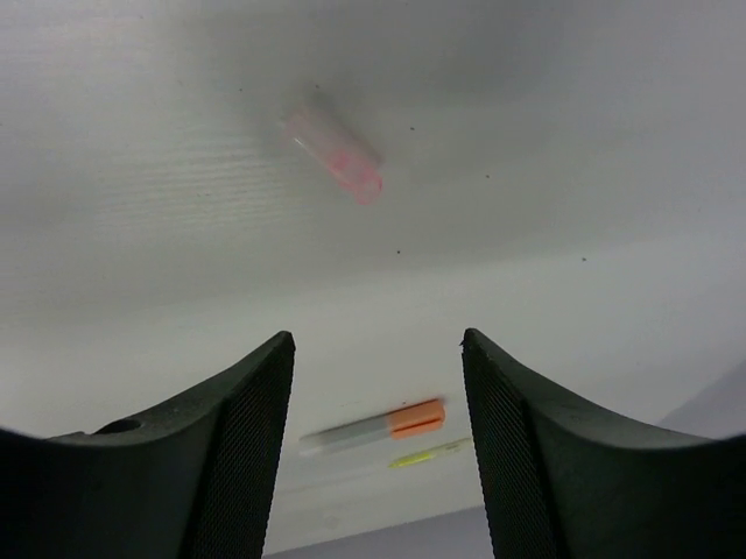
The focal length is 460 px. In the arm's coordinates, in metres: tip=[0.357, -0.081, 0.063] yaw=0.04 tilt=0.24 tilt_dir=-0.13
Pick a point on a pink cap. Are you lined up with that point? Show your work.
Pink cap: pixel (336, 155)
Spot straight below the gripper: (342, 223)
Error right in the image ≈ 0.000 m
Error up in the image ≈ 0.032 m
Image right, in the arm's axes = (cos(yaw), sin(yaw)) = (cos(0.04), sin(0.04)) = (0.999, 0.040)
Image up, in the arm's axes = (-sin(yaw), cos(yaw)) = (-0.040, 0.999)
Move = error right · image right + error up · image up = 0.000 · (0.999, 0.040) + 0.032 · (-0.040, 0.999) = (-0.001, 0.032) m
Target = tip + move = (0.357, -0.081) + (-0.001, 0.032) = (0.356, -0.049) m
Distance to move = √((-0.001)² + 0.032²) = 0.032 m
Lined up (within 0.02 m)? 0.032 ≥ 0.02, so no
